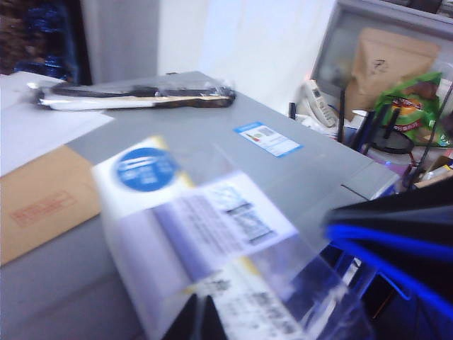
How far apart are the fingertips and the brown envelope @ [49, 196] in millimetres? Leave out the unit. 167
